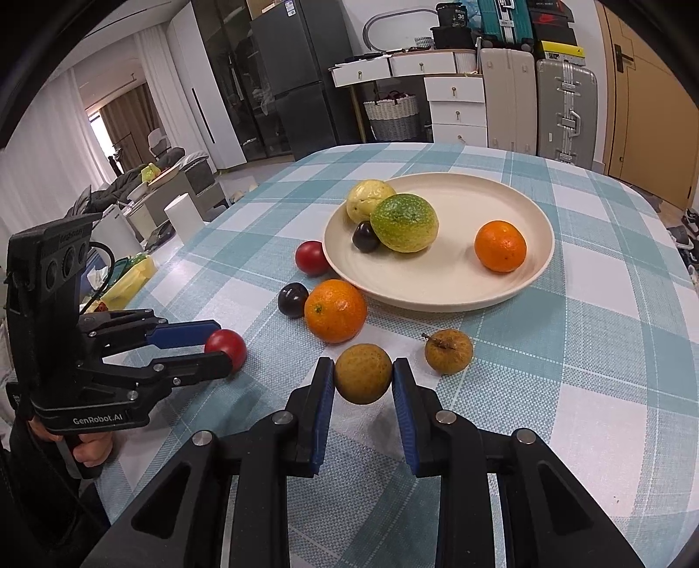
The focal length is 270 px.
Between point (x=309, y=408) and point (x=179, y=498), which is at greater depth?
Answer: Point (x=309, y=408)
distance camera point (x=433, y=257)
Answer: 0.211 m
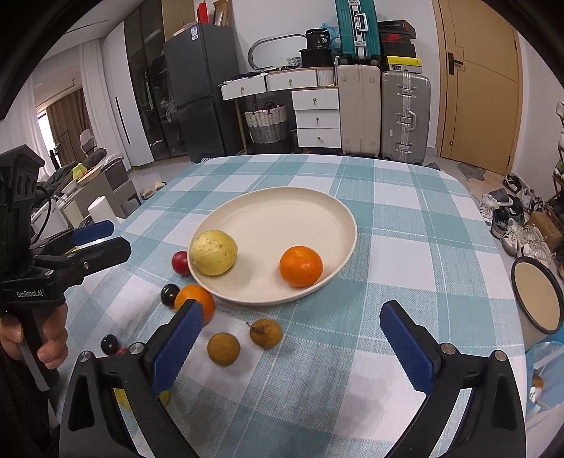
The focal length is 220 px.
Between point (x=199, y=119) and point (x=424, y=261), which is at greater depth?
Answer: Point (x=199, y=119)
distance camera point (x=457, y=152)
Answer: 1.454 m
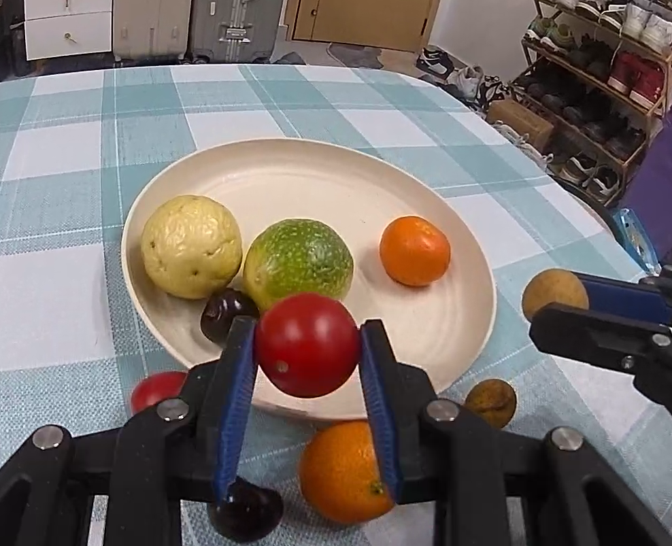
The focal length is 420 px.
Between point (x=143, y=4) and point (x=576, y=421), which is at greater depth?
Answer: Point (x=143, y=4)
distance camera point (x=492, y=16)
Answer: 1.790 m
